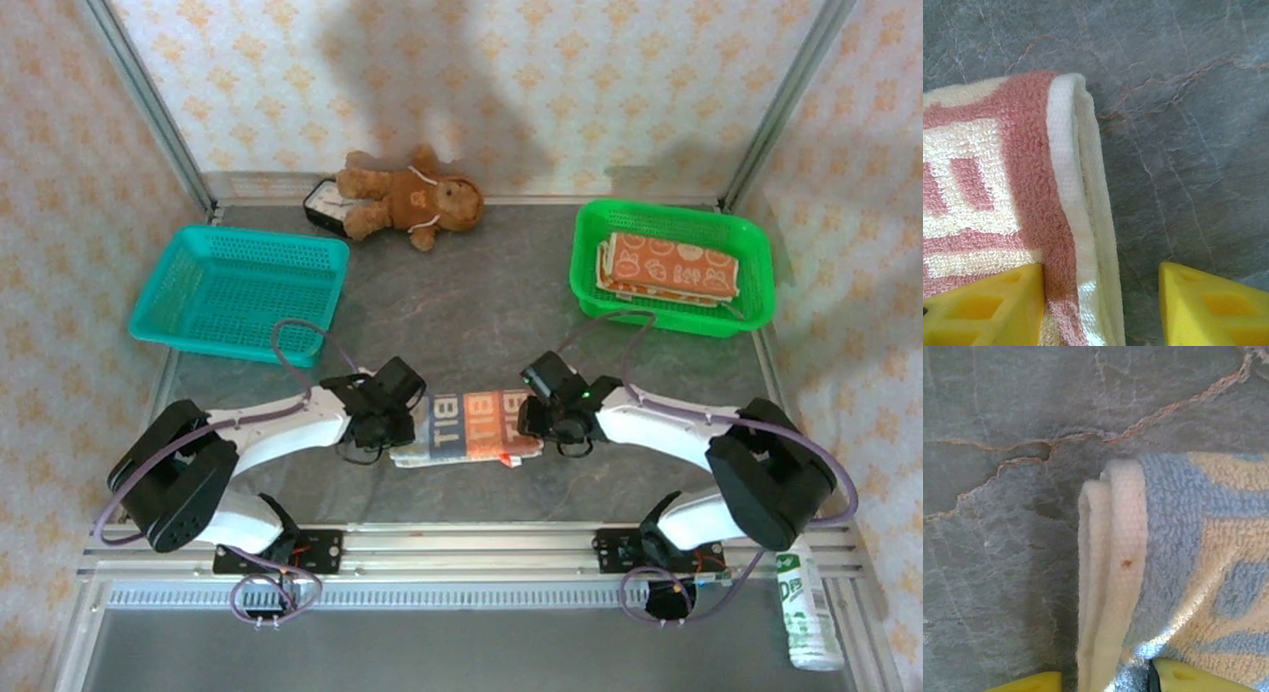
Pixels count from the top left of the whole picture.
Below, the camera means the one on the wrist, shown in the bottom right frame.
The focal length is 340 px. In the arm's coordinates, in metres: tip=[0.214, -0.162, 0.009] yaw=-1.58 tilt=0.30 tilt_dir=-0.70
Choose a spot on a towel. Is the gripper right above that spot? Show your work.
Towel: pixel (1242, 560)
Where the gripper would land: (1104, 676)
Gap right in the image ≈ 0.032 m
Gap up in the image ≈ 0.035 m
Image right, in the arm's axes = (cos(yaw), sin(yaw)) = (cos(-1.58), sin(-1.58)) = (-0.009, -1.000)
Image up, in the arm's axes = (-sin(yaw), cos(yaw)) = (1.000, -0.009)
Move = gap right × image right + gap up × image up = 0.032 × (-0.009, -1.000) + 0.035 × (1.000, -0.009) = (0.035, -0.032) m
Target = tip + move = (0.214, -0.162) + (0.035, -0.032) = (0.249, -0.194) m
Distance to move = √(0.035² + (-0.032)²) = 0.047 m
Lined up (within 0.02 m)? 0.047 ≥ 0.02, so no
